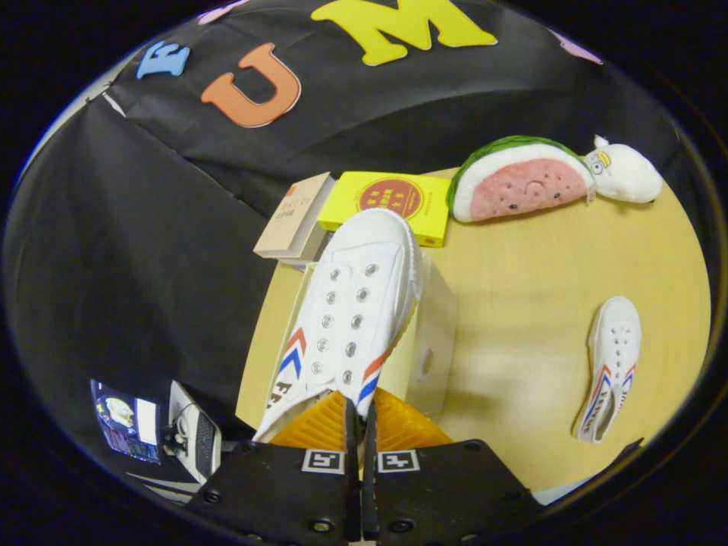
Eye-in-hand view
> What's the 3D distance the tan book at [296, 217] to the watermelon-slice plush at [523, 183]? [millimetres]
roughly 457 millimetres
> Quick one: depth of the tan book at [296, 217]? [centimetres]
roughly 51.7 centimetres
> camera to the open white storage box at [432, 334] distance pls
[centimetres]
roughly 25.1 centimetres
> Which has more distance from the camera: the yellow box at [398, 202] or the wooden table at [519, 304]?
the yellow box
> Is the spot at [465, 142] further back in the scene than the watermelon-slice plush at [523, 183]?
yes
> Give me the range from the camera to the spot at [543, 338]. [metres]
roughly 0.265 metres
